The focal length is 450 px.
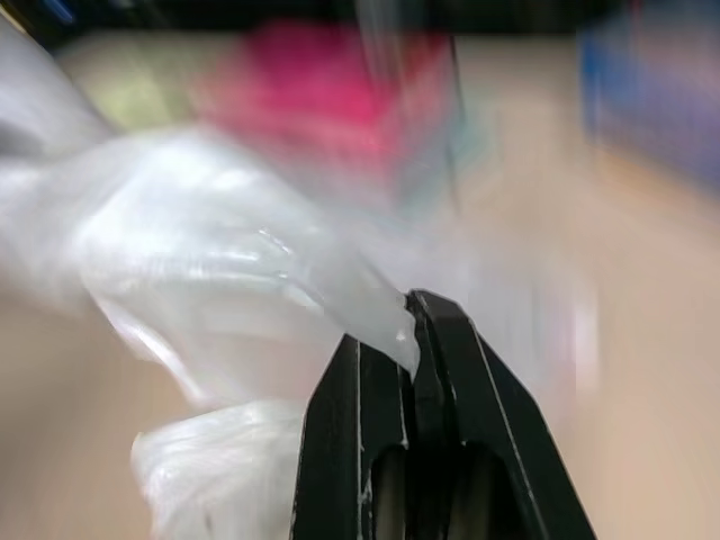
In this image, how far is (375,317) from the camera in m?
0.075

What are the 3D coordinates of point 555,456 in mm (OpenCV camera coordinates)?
(26, 24, 58)

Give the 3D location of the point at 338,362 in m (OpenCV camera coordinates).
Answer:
(-0.002, 0.014, 0.069)

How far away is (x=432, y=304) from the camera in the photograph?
0.259 ft

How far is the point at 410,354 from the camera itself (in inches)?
2.76

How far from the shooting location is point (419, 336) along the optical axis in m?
0.074

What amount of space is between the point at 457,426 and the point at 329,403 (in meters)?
0.018

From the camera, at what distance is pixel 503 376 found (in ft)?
0.217

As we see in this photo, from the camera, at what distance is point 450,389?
64mm

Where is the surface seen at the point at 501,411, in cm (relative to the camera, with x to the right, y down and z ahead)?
(2.1, 2.0, 6.2)

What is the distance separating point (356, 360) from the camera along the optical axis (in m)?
0.069

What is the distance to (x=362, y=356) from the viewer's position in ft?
0.227

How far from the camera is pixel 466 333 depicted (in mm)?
72
